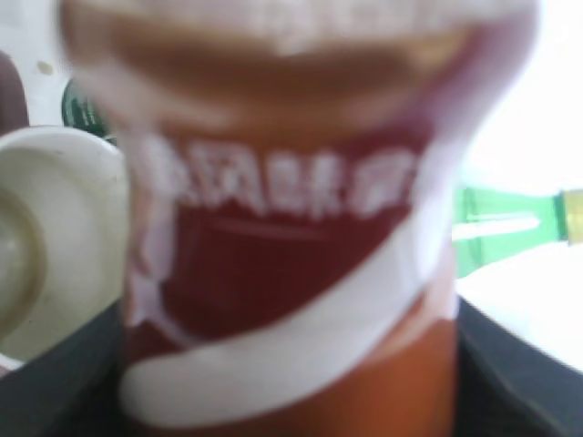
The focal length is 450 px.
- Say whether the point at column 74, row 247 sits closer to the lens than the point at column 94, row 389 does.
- no
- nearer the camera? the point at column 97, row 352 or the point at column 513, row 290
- the point at column 97, row 352
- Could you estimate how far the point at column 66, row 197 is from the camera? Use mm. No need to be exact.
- 172 mm
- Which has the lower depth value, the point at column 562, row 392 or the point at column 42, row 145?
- the point at column 562, row 392
